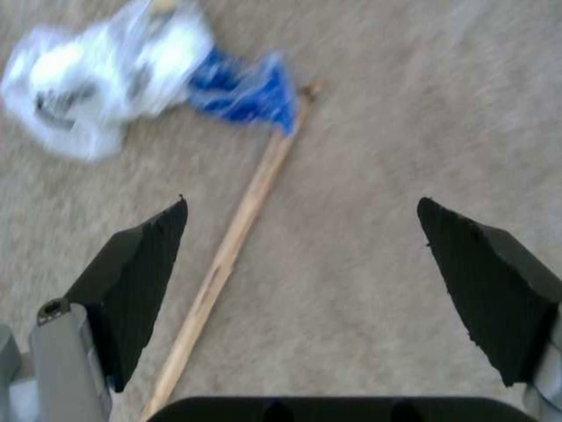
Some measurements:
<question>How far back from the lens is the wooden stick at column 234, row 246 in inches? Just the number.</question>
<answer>8.3</answer>
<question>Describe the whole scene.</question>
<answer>A gripper with two dark fingers is held above a rough, grey-beige surface. A long, thin wooden stick lies diagonally across it, with crumpled white and blue plastic near its upper end. The picture is somewhat blurry.</answer>
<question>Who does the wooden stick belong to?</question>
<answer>Can't tell from the photo.</answer>
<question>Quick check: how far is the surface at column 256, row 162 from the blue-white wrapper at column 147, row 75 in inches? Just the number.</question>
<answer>3.5</answer>
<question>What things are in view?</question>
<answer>A wooden stick, crumpled white and blue plastic, and gripper fingers.</answer>
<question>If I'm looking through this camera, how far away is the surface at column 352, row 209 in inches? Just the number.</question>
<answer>7.8</answer>
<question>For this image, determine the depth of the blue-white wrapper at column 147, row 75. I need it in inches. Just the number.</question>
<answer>7.8</answer>
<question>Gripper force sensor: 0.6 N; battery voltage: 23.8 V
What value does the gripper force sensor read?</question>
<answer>0.6 N</answer>
